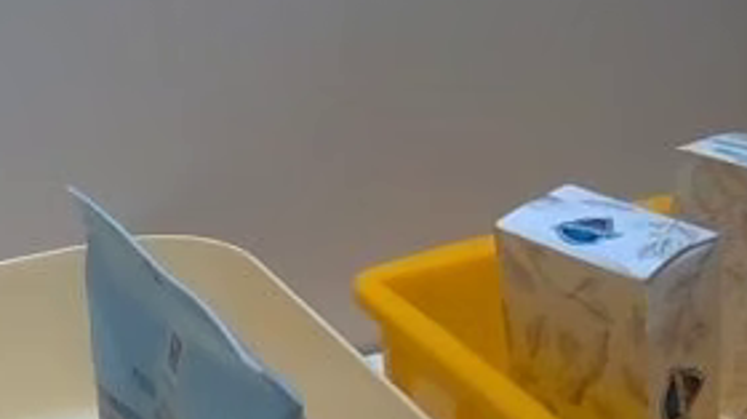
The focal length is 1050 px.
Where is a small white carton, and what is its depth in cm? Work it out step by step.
Location: (612, 284)
Opposite edges: (512, 346), (717, 349)
Span in pixels = sqrt((717 - 512)**2 + (349 - 346)**2) = 205 px
Actual span ~ 6.3 cm
Distance from the camera = focal length * actual span / span in pixels = 1050 * 6.3 / 205 = 32.3 cm
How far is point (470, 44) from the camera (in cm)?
43.4
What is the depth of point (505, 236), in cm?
33.1
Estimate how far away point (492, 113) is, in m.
0.453
